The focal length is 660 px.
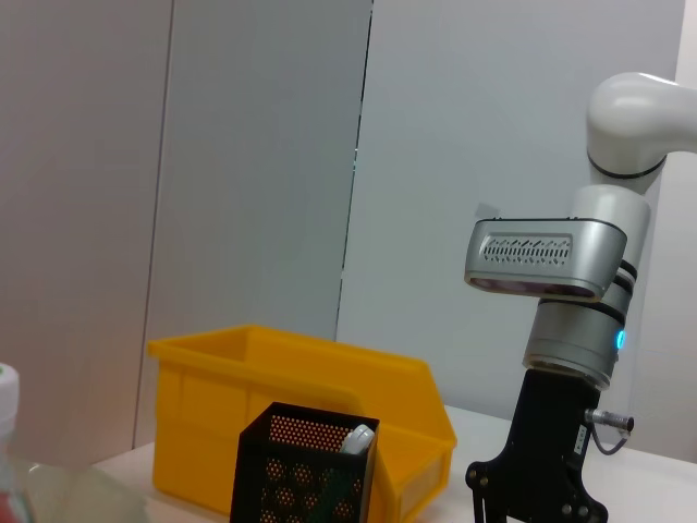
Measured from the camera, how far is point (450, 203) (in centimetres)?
92.1

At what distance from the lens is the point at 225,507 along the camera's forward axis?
502 mm

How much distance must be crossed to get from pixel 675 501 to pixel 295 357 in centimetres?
38.8

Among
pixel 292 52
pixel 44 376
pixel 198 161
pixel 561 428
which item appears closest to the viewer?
pixel 561 428

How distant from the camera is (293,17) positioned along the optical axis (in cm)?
77.7

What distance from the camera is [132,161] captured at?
57.1cm

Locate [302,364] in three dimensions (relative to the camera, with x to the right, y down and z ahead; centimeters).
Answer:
(-3.5, 9.1, 60.4)

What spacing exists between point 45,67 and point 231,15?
240 millimetres

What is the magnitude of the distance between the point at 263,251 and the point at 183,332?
0.156 m

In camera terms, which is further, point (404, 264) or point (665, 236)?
point (665, 236)

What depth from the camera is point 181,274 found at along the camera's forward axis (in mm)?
648

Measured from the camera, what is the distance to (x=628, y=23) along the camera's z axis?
2.724 feet

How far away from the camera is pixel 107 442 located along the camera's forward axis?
587 mm

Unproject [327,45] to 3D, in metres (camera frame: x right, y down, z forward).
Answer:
(-0.017, -0.283, 0.859)

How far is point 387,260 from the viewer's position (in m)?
0.958

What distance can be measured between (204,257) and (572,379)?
39.3 centimetres

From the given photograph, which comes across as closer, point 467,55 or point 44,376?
point 44,376
